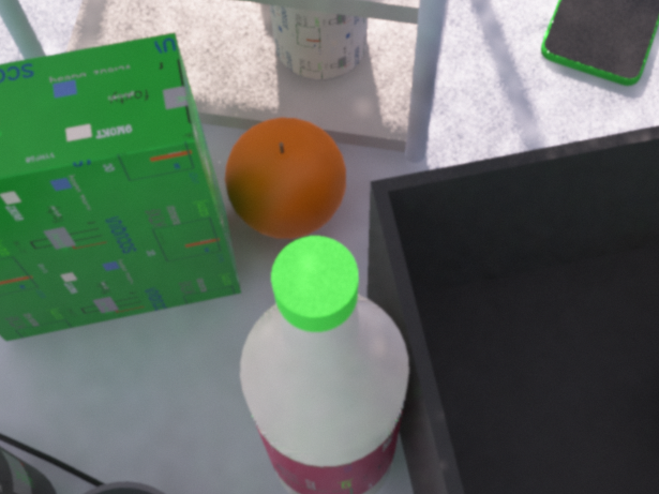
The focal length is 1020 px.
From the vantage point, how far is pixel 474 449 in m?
0.624

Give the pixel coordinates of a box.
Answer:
(68, 188)

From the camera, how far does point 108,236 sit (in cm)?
55.1

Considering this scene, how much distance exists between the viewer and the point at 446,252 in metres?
0.604

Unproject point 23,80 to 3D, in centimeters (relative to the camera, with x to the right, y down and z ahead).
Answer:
(-14.7, -8.0, 49.2)

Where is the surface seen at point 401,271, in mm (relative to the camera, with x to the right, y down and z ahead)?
(35, 12, 492)

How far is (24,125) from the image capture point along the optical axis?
482 millimetres

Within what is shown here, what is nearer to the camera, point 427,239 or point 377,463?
point 377,463

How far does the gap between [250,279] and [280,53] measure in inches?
6.28

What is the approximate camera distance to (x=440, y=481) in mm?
466

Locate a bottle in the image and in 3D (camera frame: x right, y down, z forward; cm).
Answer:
(325, 378), at (-0.2, 5.3, 40.8)

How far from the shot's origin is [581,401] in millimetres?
634

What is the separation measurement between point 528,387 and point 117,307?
265mm

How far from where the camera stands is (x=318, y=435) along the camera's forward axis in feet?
1.428

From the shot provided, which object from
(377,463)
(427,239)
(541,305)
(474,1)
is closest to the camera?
(377,463)

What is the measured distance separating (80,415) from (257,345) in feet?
0.807

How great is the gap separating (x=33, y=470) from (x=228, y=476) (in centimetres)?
11.4

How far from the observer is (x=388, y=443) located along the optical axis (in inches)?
19.65
